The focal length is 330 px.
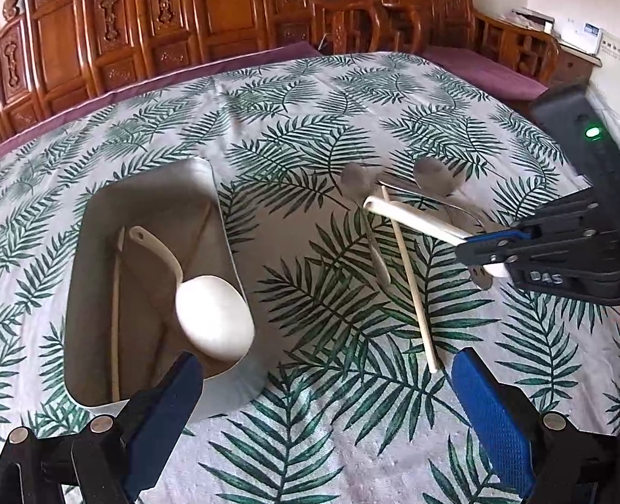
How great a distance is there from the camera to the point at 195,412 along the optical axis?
0.564 feet

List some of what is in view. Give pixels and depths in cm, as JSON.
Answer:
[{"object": "gray box", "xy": [150, 283], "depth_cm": 25.3}, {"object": "big white spoon", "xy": [212, 307], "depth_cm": 18.9}]

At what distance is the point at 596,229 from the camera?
0.137 meters

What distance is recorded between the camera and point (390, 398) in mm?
188

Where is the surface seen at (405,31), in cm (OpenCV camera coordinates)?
(27.8, -67.1, 82.2)

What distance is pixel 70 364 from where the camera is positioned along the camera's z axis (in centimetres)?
15.3

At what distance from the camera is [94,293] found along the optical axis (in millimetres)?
218

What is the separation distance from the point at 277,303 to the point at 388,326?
0.080m

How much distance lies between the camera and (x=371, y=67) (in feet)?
2.033

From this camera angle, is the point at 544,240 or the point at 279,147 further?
the point at 279,147

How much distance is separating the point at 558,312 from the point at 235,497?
10.84 inches

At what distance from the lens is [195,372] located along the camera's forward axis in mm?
109

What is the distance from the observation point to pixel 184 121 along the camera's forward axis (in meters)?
0.462

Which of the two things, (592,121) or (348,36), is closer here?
(592,121)

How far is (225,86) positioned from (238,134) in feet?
0.721

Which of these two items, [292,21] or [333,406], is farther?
[292,21]

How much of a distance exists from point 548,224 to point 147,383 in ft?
0.975

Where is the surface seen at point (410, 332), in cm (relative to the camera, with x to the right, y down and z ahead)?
(6.9, 5.6, 21.9)
